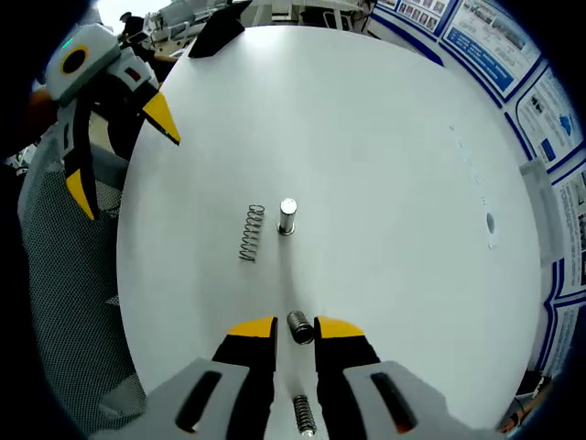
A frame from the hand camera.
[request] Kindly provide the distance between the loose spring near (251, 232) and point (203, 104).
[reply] 21.8 centimetres
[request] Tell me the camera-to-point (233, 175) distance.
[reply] 19.6 centimetres
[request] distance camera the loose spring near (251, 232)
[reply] 18.3 centimetres
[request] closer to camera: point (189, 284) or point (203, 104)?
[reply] point (189, 284)
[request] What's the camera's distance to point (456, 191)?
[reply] 22.9 centimetres
